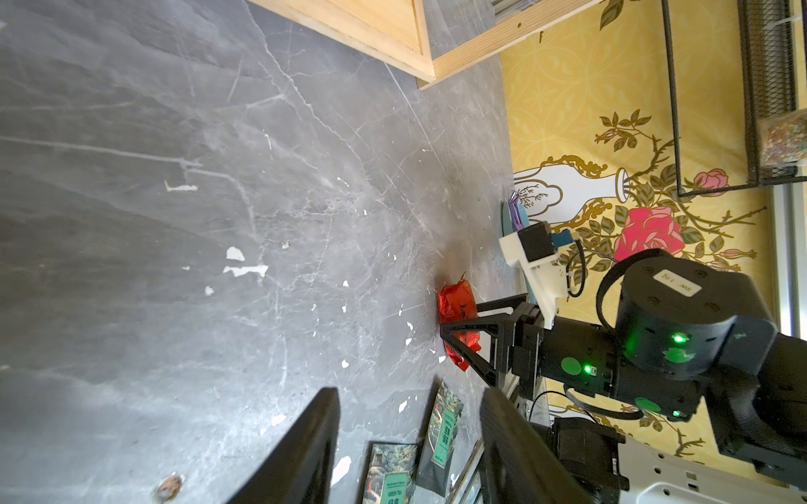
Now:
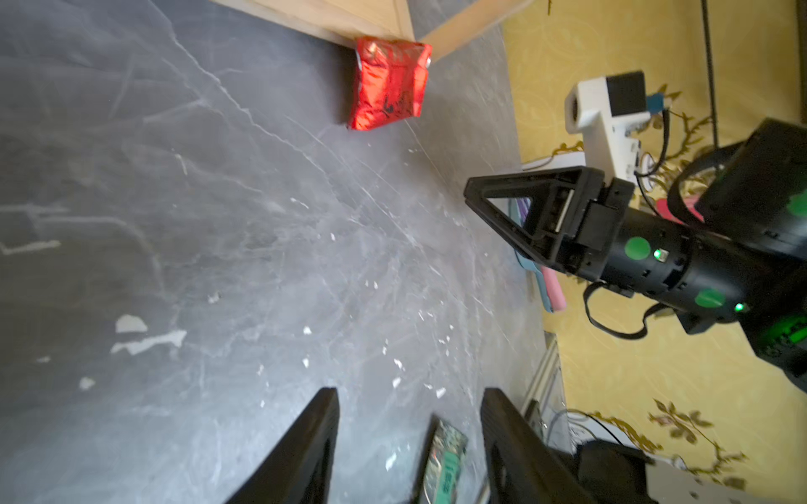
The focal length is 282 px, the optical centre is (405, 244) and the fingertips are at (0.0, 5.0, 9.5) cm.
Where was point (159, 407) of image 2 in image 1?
[250, 319]
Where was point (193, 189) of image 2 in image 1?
[274, 161]
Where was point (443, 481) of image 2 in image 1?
[443, 432]
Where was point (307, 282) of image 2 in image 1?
[346, 245]
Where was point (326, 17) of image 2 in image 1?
[369, 36]
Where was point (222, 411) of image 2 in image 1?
[288, 333]
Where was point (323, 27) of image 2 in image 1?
[368, 45]
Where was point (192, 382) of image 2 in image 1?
[270, 306]
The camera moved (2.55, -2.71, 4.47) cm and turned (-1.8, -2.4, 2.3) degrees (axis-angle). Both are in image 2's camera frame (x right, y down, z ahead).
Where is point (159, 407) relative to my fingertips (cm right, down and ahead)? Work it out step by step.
Match in image 1: (250, 319)
Lens distortion: small
With the camera's turn undone = (250, 319) rotated by (1.8, 2.4, -2.3) degrees = (269, 314)
Disparity in x = 269 - 159 = 110 px
Pixels from centre = 269 - 405 = -136 px
Depth = (focal length * move right - pixels from centre * move ahead) / disparity = (282 * 2.55 - (-136) * 4.47) / 110 = (719.1 - (-607.92)) / 110 = 1327.02 / 110 = 12.1 cm
Right of the camera: about -10.6 cm
Down from the camera: about 6.6 cm
Offset = (right, down, depth) - fingertips = (-10.6, 6.6, 12.1) - (0.0, 5.0, 9.5) = (-10.6, 1.6, 2.6) cm
Between the fingers? no
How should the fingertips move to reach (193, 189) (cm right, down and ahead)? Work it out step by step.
Match in image 1: (274, 161)
Lens distortion: small
With the camera's turn undone = (274, 161) rotated by (1.8, 2.4, -2.3) degrees = (284, 158)
Disparity in x = 284 - 193 = 91 px
Pixels from centre = 284 - 405 = -121 px
Depth = (focal length * move right - pixels from centre * move ahead) / disparity = (282 * 2.55 - (-121) * 4.47) / 91 = (719.1 - (-540.87)) / 91 = 1259.97 / 91 = 13.8 cm
Right of the camera: about -10.4 cm
Down from the camera: about -2.5 cm
Offset = (right, down, depth) - fingertips = (-10.4, -2.5, 13.8) - (0.0, 5.0, 9.5) = (-10.4, -7.5, 4.3) cm
Between the fingers? no
